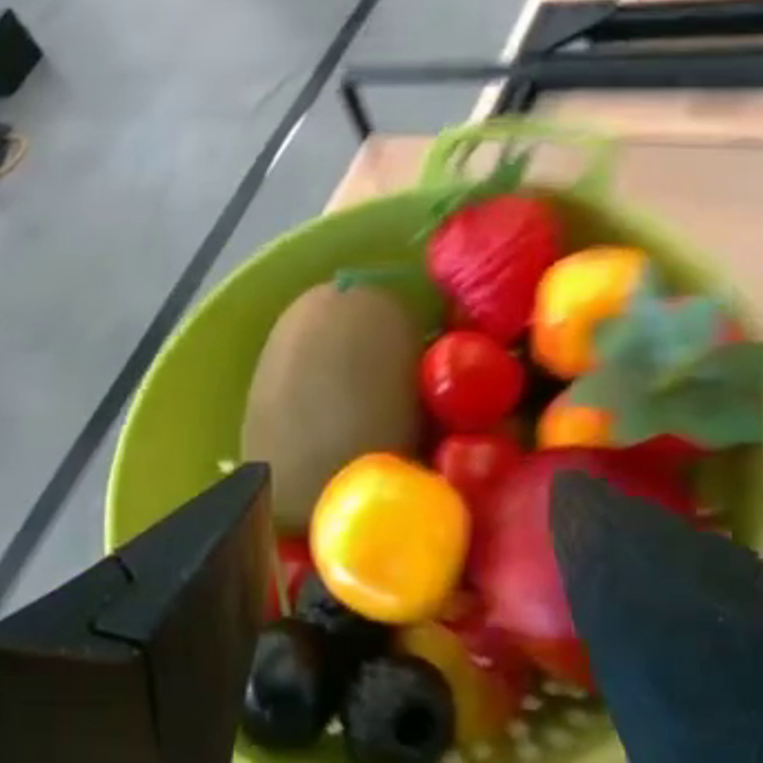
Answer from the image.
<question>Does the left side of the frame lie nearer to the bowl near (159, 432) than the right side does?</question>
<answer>yes</answer>
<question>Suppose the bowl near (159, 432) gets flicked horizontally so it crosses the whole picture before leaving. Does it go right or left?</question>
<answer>right</answer>
